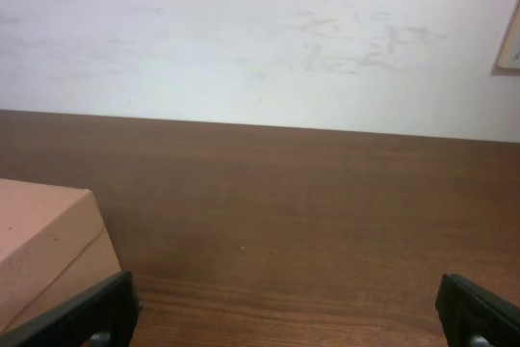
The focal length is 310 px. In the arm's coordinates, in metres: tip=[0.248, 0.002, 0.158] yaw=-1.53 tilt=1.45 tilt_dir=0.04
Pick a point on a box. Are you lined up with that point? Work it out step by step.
Box: at (49, 253)
Going straight down, the gripper lands: below the image
Offset right in the image ≈ -0.163 m
Offset up in the image ≈ 0.089 m
Image right, in the arm's axes = (cos(yaw), sin(yaw)) = (cos(-1.53), sin(-1.53)) = (0.041, -0.999)
Image up, in the arm's axes = (-sin(yaw), cos(yaw)) = (0.999, 0.041)
Move = offset right × image right + offset up × image up = -0.163 × (0.041, -0.999) + 0.089 × (0.999, 0.041) = (0.082, 0.166) m
Goal = tip + move = (0.248, 0.002) + (0.082, 0.166) = (0.330, 0.168) m
Length of the move = √(0.082² + 0.166²) = 0.185 m
Lined up (within 0.02 m)? 0.185 ≥ 0.02, so no
